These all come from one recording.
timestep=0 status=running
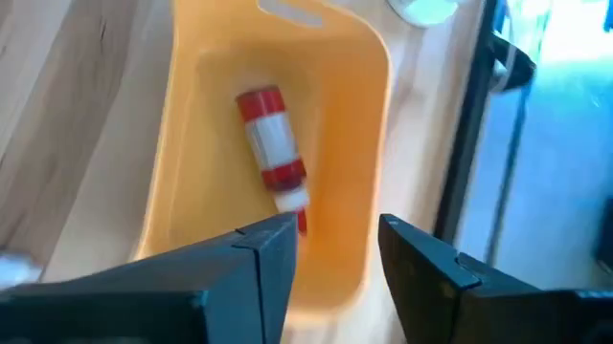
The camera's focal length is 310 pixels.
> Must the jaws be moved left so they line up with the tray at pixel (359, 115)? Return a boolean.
False
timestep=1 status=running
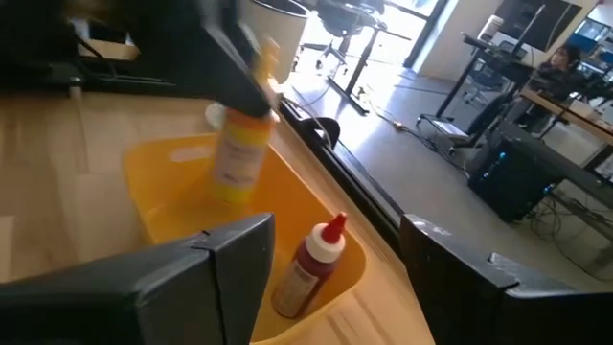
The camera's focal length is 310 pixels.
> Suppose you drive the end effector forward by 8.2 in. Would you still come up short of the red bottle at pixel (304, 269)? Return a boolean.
False
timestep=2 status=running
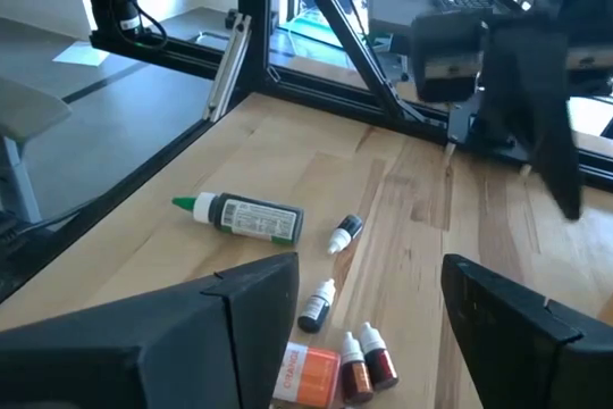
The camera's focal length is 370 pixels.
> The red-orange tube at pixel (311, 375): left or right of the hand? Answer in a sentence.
In the photo, the red-orange tube at pixel (311, 375) is found to the left of the gripper.
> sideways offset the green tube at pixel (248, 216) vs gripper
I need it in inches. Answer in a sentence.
For the fingers to line up with the green tube at pixel (248, 216), the hand should shift 3.6 in left.
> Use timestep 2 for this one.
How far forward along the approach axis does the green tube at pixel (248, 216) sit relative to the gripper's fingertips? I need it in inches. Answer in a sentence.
The fingertips would draw even with the green tube at pixel (248, 216) after a forward move of 7.9 in.
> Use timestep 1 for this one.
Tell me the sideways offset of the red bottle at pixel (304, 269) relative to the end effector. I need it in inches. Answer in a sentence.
The arm's lateral step to align the jaws with the red bottle at pixel (304, 269) is 0.6 in left.
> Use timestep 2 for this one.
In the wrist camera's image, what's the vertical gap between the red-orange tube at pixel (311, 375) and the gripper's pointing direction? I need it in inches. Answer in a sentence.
To line the gripper up with the red-orange tube at pixel (311, 375) in its own frame, it must move 4.8 in down.
